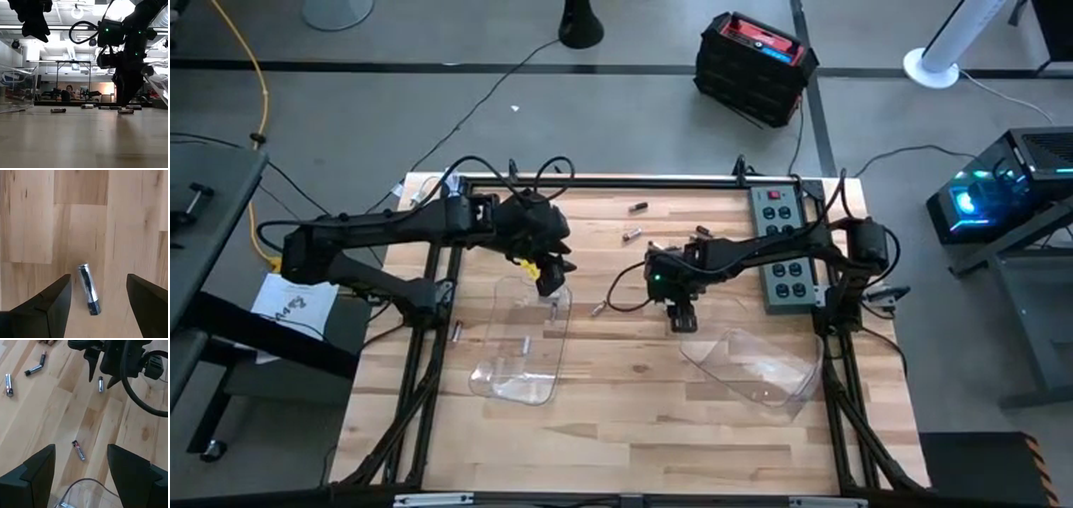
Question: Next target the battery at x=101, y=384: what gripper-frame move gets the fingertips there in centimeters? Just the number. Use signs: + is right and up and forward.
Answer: 7, 2, 29

